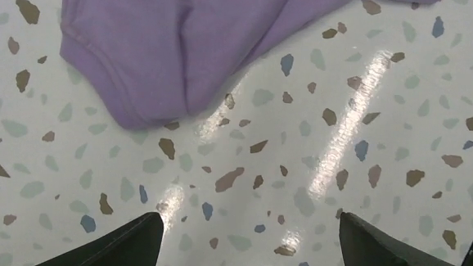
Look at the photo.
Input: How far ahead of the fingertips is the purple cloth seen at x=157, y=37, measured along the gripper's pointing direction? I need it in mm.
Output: 153
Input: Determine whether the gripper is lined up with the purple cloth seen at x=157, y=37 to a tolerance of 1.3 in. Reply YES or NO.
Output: NO
